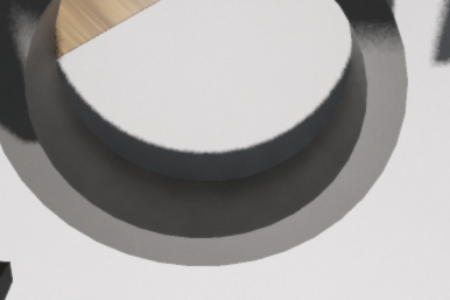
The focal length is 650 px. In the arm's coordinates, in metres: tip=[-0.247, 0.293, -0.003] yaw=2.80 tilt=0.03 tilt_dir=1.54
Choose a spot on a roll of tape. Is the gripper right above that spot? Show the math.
Roll of tape: at (155, 200)
Going straight down, the gripper lands at: (245, 131)
Offset right in the image: about -0.024 m
Offset up in the image: about -0.014 m
Image right, in the arm's axes = (cos(yaw), sin(yaw)) = (cos(2.80), sin(2.80)) = (-0.942, 0.335)
Image up, in the arm's axes = (-sin(yaw), cos(yaw)) = (-0.335, -0.942)
Move = offset right * image right + offset up * image up = -0.024 * (-0.942, 0.335) + (-0.014) * (-0.335, -0.942) = (0.027, 0.005) m
New position = tip + move = (-0.247, 0.293) + (0.027, 0.005) = (-0.220, 0.298) m
Length of the move = sqrt(0.027^2 + 0.005^2) = 0.027 m
Lined up (within 0.02 m)? 0.027 >= 0.02, so no
